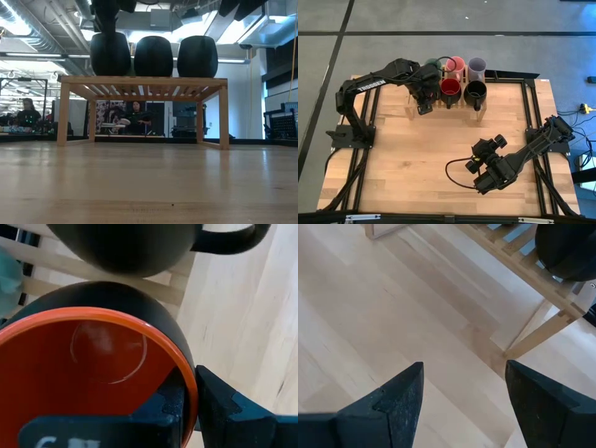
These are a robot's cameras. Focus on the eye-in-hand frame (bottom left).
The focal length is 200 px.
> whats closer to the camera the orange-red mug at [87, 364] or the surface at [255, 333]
the orange-red mug at [87, 364]
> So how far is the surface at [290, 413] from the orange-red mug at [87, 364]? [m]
Around 0.380 meters.
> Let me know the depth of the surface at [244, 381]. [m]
Looks like 0.346 meters.
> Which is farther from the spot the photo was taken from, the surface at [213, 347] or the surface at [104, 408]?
I think the surface at [213, 347].
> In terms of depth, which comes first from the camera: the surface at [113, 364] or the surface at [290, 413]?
The surface at [113, 364] is in front.
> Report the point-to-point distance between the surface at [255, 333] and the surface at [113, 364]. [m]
I'd say 0.285 meters.
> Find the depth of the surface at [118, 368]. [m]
Approximately 0.157 meters.
